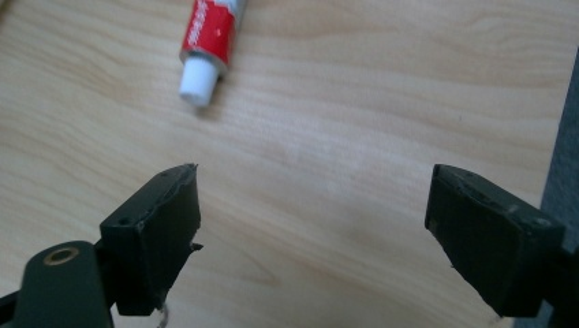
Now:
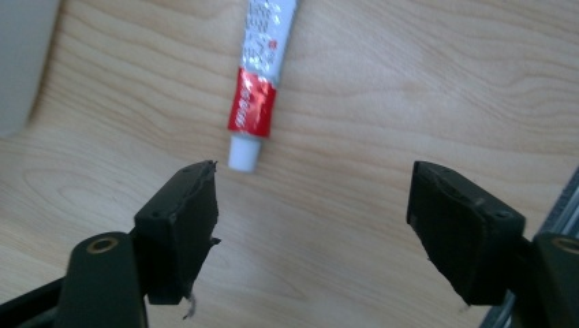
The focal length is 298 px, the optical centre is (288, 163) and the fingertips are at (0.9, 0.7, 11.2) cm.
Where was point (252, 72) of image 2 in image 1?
out of view
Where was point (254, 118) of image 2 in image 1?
[210, 34]
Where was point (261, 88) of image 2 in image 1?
[217, 9]
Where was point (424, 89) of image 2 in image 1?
[386, 29]
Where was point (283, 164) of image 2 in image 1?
[243, 107]
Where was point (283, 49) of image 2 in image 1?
out of view
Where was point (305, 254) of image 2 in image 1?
[273, 217]
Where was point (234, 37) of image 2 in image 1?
out of view
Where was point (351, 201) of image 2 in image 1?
[324, 146]
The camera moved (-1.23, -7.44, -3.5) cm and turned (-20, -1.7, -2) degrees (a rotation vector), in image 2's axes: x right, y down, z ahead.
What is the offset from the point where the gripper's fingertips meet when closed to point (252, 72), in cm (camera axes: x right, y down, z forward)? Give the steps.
Same point in image 1: out of view, so can't triangulate
Depth ≈ 13.4 cm
Right of the camera = (x − centre x) × depth ÷ focal length = (252 − 288) × 13.4 ÷ 298 = -1.6 cm
Down from the camera = (y − centre y) × depth ÷ focal length = (72 − 163) × 13.4 ÷ 298 = -4.1 cm
From the fingertips = (right, down, depth) − fingertips = (-1.6, -4.1, 13.4) − (0.9, 0.7, 11.2) = (-2.5, -4.8, 2.2) cm
Is that point where the fingertips would close? no
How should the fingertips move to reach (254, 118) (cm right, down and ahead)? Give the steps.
Same point in image 1: (210, 34)
Lens distortion: small
Corrected for the turn = (210, 34) rotated by (20, 1.7, 2) degrees = (208, -120)
Shift in y = -120 − 118 = -238 px
Pixels from centre = -120 − 163 = -283 px
Depth = (focal length × move down − pixels from centre × move ahead) ÷ shift = (298 × (-7.44) − (-283) × (-3.5)) ÷ (-238) = (-2217.12 − 990.5) ÷ (-238) = -3207.62 ÷ (-238) = 13.5 cm
Right of the camera = (x − centre x) × depth ÷ focal length = (254 − 288) × 13.5 ÷ 298 = -1.5 cm
Down from the camera = (y − centre y) × depth ÷ focal length = (118 − 163) × 13.5 ÷ 298 = -2.0 cm
From the fingertips = (right, down, depth) − fingertips = (-1.5, -2.0, 13.5) − (0.9, 0.7, 11.2) = (-2.4, -2.7, 2.3) cm
Is that point where the fingertips would close? no
